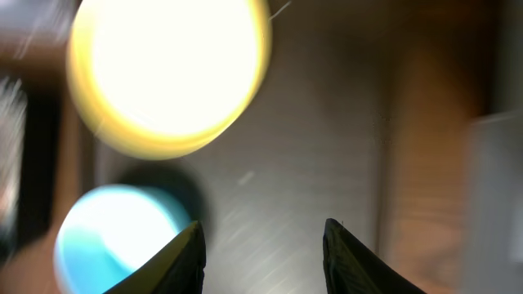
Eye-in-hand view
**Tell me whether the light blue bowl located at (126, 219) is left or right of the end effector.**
Hmm, left.

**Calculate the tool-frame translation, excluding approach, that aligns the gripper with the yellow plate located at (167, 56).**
The sideways and vertical offset from the gripper's axis to the yellow plate located at (167, 56) is 0.090 metres to the left and 0.043 metres up.

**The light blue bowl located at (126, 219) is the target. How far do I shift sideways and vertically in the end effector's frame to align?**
The gripper should go 0.131 metres to the left and 0.102 metres down.

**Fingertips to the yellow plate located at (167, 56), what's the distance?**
Around 0.220 metres to the yellow plate.

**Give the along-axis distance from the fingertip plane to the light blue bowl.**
Estimated 0.133 metres.

